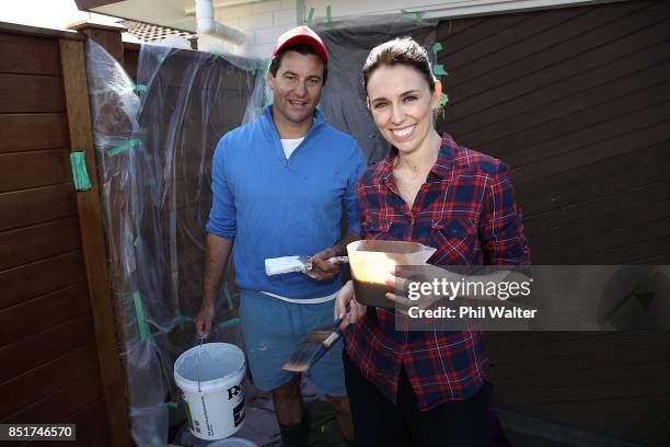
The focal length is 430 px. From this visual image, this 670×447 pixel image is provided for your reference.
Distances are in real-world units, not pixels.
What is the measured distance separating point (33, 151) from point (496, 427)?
268 cm

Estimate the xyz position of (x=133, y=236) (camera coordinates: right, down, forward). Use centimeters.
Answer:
(-114, 7, 243)

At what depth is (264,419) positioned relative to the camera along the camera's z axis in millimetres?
3244

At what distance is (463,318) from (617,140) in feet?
7.46

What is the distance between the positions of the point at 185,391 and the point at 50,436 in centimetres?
65

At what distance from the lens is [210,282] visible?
2.52 m

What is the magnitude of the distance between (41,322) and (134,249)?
563 millimetres

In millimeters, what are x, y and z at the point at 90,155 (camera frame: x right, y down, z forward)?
(-1248, -349, 2201)

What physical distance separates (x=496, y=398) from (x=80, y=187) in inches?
132

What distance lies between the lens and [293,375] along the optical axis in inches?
98.7

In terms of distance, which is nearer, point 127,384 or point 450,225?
point 450,225

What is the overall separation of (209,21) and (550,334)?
12.3ft

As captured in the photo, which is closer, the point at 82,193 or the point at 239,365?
the point at 82,193

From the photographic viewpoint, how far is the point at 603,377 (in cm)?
319

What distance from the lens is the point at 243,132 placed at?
7.86ft

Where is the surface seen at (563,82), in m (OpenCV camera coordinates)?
(1.56, -0.96, 2.96)

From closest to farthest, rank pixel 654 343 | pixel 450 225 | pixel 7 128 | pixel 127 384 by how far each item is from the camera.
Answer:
pixel 450 225, pixel 7 128, pixel 127 384, pixel 654 343

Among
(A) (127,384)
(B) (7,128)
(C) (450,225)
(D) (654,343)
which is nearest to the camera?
(C) (450,225)

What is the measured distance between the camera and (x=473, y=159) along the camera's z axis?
4.71 feet

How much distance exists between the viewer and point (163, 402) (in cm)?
267

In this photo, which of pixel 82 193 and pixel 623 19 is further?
pixel 623 19

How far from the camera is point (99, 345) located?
234 cm

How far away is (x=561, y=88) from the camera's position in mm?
2973
